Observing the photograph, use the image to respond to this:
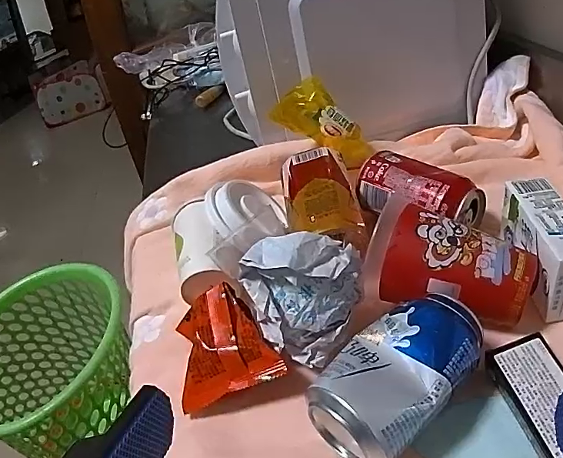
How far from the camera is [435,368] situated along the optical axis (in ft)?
0.829

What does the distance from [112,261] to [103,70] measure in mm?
976

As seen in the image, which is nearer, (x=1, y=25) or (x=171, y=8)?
(x=171, y=8)

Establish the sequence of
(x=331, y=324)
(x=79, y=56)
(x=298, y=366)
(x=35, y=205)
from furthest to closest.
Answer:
(x=79, y=56), (x=35, y=205), (x=298, y=366), (x=331, y=324)

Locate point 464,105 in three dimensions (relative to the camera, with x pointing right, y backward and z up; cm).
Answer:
(22.5, -55.2, 15.9)

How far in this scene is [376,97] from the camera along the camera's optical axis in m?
0.526

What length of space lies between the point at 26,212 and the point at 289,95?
105.68 inches

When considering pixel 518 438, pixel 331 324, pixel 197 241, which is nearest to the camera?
pixel 518 438

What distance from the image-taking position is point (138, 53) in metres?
1.115

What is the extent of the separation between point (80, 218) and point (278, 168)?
6.954 ft

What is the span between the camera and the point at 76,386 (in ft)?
1.391

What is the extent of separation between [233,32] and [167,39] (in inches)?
30.04

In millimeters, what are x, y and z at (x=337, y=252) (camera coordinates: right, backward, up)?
(37, -311, -15)

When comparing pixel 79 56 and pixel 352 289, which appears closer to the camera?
pixel 352 289

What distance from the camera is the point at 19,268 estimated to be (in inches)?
83.32

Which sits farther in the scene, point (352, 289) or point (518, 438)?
point (352, 289)

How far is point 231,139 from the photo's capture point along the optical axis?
0.726 m

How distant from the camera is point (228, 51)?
0.531 meters

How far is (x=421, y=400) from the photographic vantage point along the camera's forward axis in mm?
241

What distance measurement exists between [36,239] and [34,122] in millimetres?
2638

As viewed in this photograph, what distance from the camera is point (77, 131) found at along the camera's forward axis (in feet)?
11.931

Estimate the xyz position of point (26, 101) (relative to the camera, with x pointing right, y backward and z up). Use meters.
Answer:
(-3.142, -5.026, 1.554)

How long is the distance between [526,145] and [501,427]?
349 millimetres
